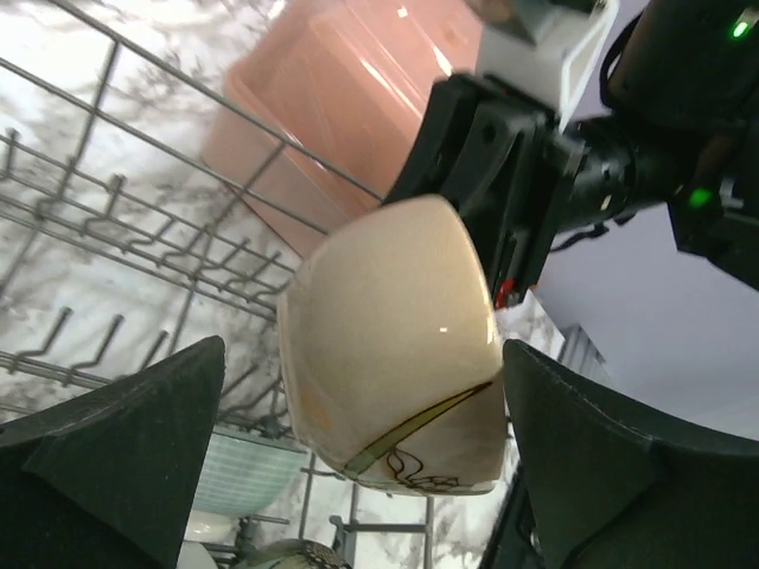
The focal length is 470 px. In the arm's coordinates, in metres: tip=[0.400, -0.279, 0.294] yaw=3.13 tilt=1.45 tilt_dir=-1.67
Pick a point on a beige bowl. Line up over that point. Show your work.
Beige bowl: pixel (391, 343)
Where the gripper would land: (362, 349)
Offset right in the picture ≈ 0.000 m
Offset up in the picture ≈ -0.004 m
Picture right, in the arm's axes = (cos(yaw), sin(yaw)) = (cos(3.13), sin(3.13)) = (-1.000, 0.012)
Picture up, in the arm's axes = (-sin(yaw), cos(yaw)) = (-0.012, -1.000)
Move = offset right · picture right + offset up · picture up = 0.000 · (-1.000, 0.012) + (-0.004) · (-0.012, -1.000) = (0.000, 0.004) m
Target = tip + move = (0.400, -0.279) + (0.000, 0.004) = (0.400, -0.275) m
Length of the move = √(0.000² + 0.004²) = 0.004 m
Lined up already (within 0.02 m)? 0.004 < 0.02, so yes
